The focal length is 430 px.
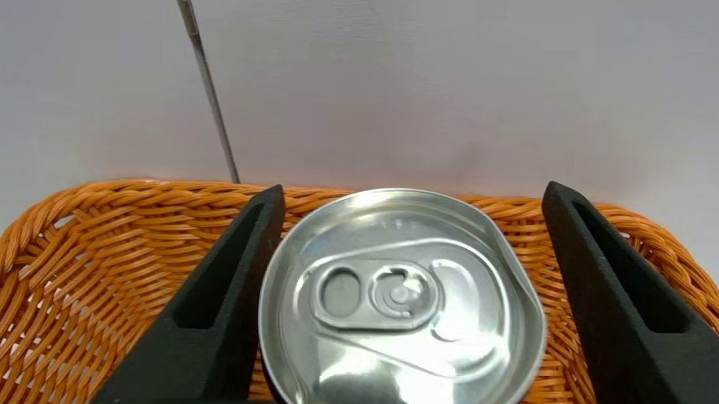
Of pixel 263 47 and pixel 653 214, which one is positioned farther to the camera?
pixel 653 214

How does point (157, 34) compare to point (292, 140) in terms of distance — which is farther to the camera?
point (292, 140)

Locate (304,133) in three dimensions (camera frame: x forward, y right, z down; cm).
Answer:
(18.5, -2.4, -3.0)

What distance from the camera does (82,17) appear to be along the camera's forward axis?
0.508 ft

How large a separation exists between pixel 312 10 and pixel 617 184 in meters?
0.158

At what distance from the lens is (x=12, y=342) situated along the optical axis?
169 mm

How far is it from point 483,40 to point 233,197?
12.5 centimetres

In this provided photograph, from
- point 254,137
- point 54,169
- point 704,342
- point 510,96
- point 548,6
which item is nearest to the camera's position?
point 704,342

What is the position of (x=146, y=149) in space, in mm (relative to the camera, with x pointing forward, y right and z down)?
(197, -97, -24)

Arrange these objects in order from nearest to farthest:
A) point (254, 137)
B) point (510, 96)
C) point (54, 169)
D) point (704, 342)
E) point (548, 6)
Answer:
point (704, 342) → point (548, 6) → point (510, 96) → point (254, 137) → point (54, 169)

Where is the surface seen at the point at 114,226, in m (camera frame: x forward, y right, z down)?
(0.204, -0.116, 0.012)

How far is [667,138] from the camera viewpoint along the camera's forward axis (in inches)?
6.99

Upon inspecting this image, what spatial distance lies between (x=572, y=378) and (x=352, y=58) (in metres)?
0.187

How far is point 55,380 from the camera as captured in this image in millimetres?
182

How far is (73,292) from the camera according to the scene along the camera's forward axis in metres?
0.197

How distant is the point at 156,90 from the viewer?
0.175m

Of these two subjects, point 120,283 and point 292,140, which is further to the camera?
point 120,283

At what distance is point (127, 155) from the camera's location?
0.201 m

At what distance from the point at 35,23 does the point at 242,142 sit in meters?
0.082

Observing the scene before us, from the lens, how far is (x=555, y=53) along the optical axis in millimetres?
154

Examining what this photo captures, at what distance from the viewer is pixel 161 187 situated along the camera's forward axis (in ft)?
0.661

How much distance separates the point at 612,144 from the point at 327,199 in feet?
0.418

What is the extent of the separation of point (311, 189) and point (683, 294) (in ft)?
0.534
